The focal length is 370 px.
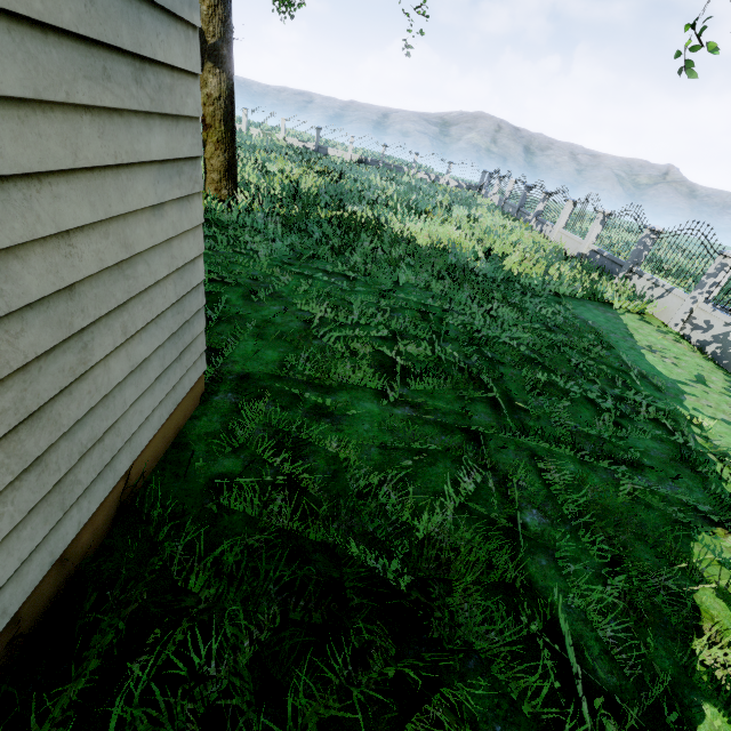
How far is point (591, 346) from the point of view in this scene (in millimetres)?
7770

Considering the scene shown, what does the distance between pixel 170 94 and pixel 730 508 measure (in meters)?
6.93

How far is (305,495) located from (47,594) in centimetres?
176

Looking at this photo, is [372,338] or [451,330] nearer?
[372,338]

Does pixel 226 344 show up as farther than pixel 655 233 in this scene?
No

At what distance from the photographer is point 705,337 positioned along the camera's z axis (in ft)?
32.0

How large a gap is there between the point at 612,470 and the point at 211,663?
469cm

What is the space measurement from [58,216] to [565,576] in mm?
4287

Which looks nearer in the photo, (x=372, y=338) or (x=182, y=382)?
(x=182, y=382)

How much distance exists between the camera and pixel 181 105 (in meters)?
2.39

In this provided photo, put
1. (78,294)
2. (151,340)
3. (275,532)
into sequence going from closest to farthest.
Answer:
(78,294), (151,340), (275,532)

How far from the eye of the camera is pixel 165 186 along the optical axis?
2.41 metres

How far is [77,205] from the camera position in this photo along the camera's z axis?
67.9 inches

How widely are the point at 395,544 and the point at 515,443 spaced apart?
228 centimetres

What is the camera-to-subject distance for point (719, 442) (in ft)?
18.7

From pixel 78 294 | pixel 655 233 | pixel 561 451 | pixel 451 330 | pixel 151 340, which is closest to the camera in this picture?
pixel 78 294

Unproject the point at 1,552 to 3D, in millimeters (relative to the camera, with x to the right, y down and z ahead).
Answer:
(-1716, 881, 1724)

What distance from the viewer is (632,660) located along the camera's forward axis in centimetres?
265

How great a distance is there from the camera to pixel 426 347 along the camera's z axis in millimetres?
5914

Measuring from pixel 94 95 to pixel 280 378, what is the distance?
3.28 metres

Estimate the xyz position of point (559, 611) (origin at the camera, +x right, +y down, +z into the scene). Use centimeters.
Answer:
(152, 193, 286)

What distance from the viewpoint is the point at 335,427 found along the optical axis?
4105 mm

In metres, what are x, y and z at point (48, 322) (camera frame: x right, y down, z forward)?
(-1.48, -0.20, 1.71)
